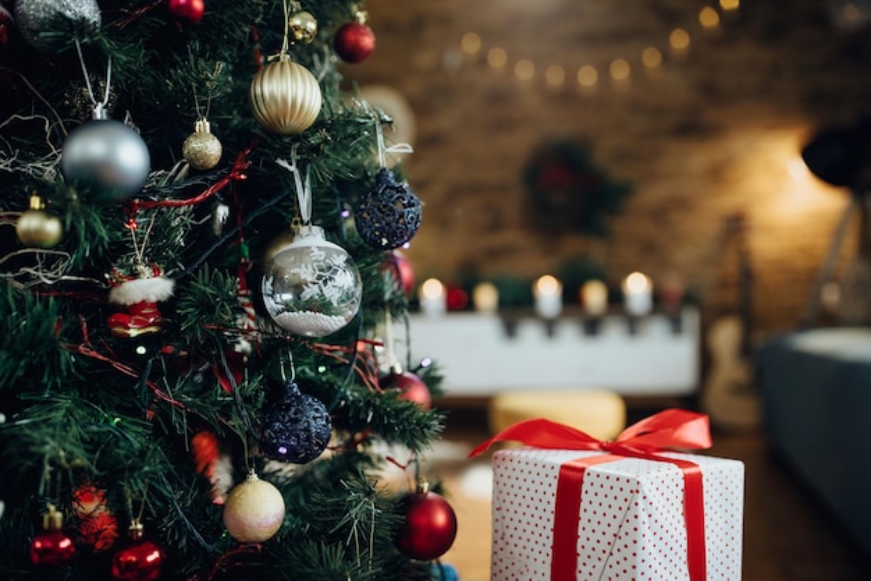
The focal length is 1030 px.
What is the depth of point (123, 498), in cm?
83.6
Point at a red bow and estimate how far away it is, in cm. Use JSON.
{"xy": [625, 443], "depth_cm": 103.5}
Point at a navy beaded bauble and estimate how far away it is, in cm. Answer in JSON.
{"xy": [295, 428], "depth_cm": 89.7}
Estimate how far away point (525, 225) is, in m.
3.415
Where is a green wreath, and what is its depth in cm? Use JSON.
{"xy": [571, 190], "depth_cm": 330.1}
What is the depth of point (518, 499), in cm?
101.5
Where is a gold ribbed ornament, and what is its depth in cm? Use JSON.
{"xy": [284, 96], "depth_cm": 90.2}
